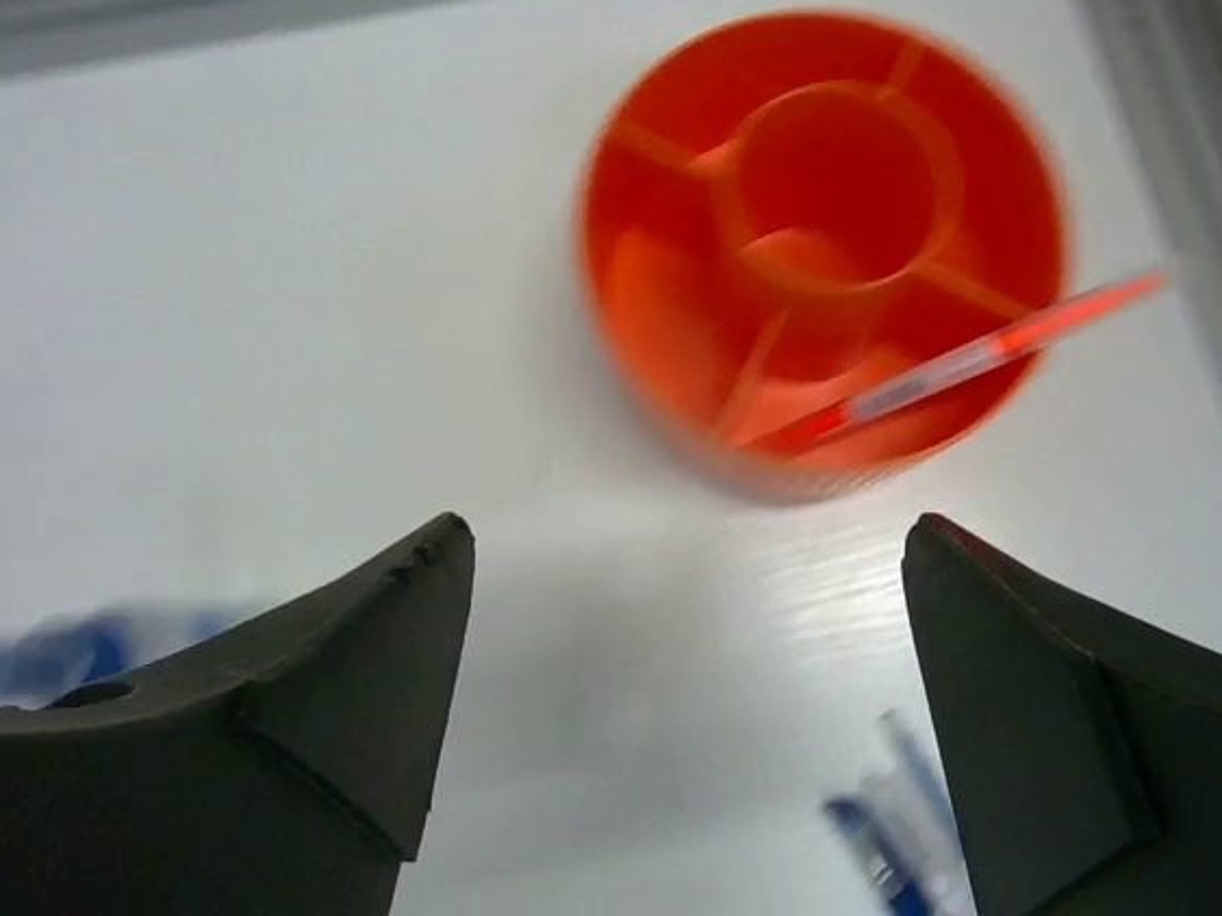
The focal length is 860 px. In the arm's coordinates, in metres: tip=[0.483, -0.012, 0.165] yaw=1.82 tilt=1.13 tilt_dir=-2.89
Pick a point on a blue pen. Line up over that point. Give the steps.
Blue pen: pixel (849, 812)
Where the gripper would land: (695, 597)
Offset right in the image: about 0.054 m
Offset up in the image: about -0.075 m
Image right, in the arm's axes = (cos(yaw), sin(yaw)) = (cos(1.82), sin(1.82)) = (-0.247, 0.969)
Image up, in the arm's axes = (-sin(yaw), cos(yaw)) = (-0.969, -0.247)
Move = offset right * image right + offset up * image up = 0.054 * (-0.247, 0.969) + (-0.075) * (-0.969, -0.247) = (0.059, 0.071) m
Target = tip + move = (0.483, -0.012) + (0.059, 0.071) = (0.542, 0.059) m
Length of the move = sqrt(0.059^2 + 0.071^2) = 0.092 m
Lined up to begin with (within 0.02 m)? 0.092 >= 0.02, so no
